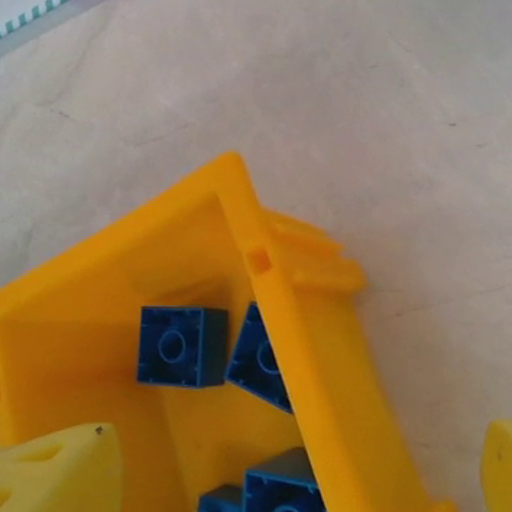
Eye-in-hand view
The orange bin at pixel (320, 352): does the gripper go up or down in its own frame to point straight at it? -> Shift down.
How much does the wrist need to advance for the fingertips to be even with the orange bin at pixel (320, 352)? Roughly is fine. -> 7 cm or so.
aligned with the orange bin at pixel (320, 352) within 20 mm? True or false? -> false
